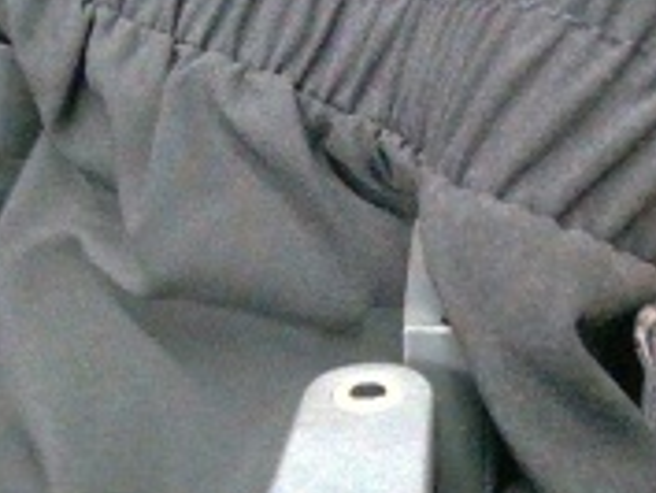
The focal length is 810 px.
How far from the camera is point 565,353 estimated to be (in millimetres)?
74

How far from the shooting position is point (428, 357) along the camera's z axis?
0.078m

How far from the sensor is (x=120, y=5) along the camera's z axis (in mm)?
145

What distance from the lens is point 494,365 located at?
0.076 m

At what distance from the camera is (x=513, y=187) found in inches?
3.19

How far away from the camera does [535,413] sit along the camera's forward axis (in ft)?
0.250

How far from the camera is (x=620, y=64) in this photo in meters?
0.075
